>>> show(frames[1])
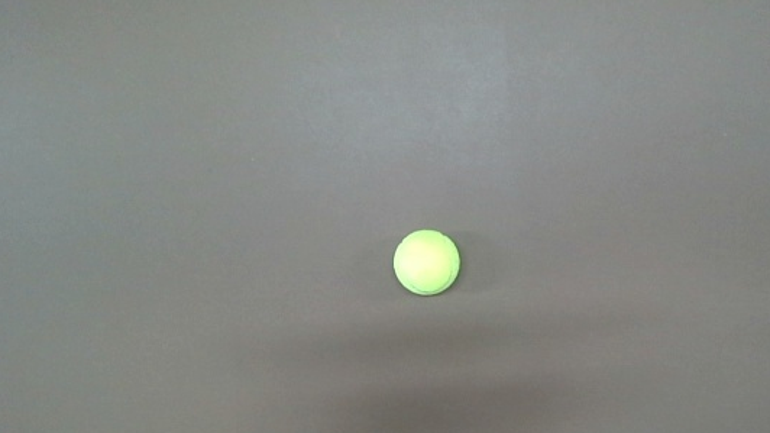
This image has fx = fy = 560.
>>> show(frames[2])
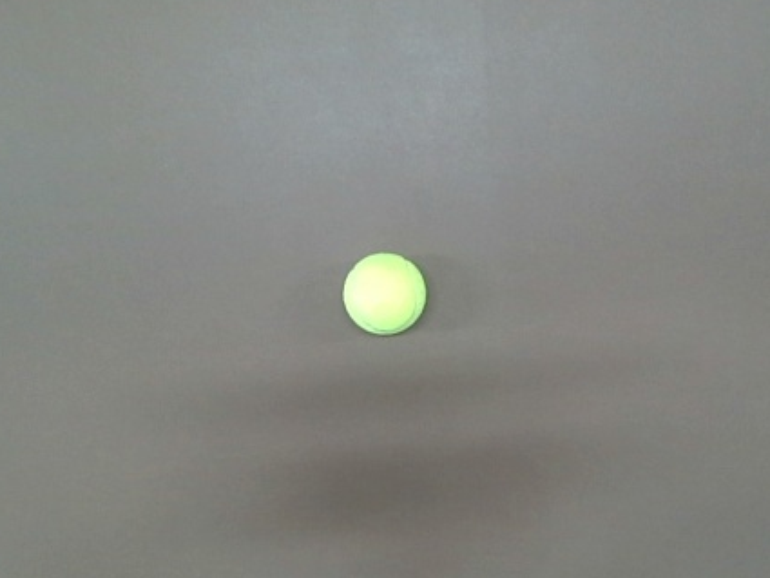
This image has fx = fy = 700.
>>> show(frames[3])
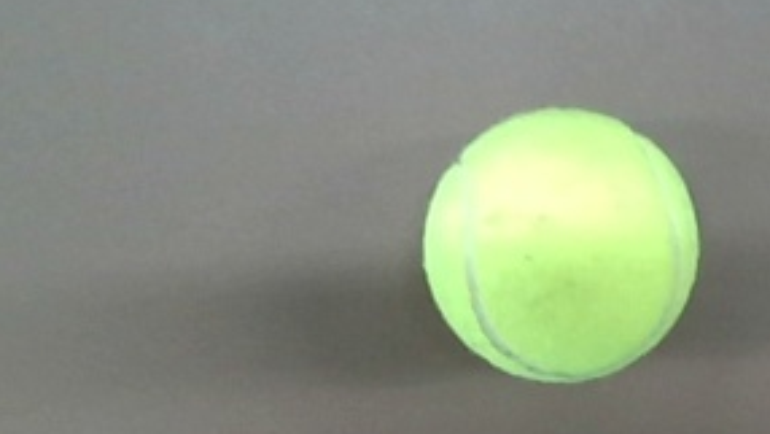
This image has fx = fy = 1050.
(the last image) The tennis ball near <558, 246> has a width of 6 centimetres.
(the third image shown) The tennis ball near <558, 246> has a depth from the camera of 22 centimetres.
